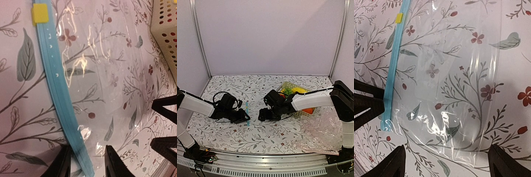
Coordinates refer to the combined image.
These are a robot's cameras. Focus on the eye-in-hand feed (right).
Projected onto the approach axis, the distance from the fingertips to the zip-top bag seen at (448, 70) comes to 0.053m.
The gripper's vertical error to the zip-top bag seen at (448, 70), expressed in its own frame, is 0.052m up.
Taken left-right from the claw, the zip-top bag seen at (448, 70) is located 0.002m to the right.
